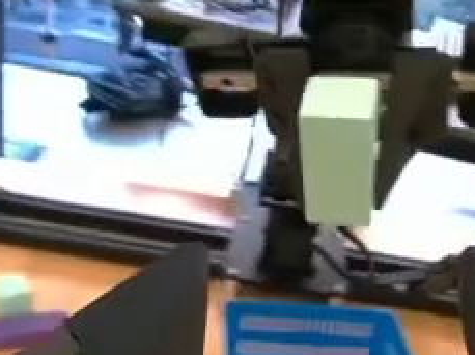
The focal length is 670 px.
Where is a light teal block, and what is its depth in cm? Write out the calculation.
Position in the image: (341, 98)
Endpoints: (331, 225), (342, 76)
Apparent size = √((342 − 331)² + (225 − 76)²) = 149 px
Physical size ≈ 6.8 cm
Distance from the camera = focal length × physical size ÷ apparent size = 670 × 6.8 ÷ 149 = 30.6 cm
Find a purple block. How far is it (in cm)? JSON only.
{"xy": [1, 331], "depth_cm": 55.5}
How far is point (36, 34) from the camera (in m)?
3.267
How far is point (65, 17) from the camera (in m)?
3.402
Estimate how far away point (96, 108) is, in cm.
293.3
